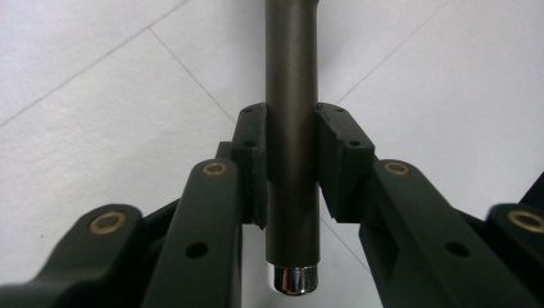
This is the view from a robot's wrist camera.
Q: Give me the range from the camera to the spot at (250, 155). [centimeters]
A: 8.2
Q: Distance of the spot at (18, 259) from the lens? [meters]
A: 0.115
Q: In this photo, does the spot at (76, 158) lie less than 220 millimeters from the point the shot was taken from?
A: yes
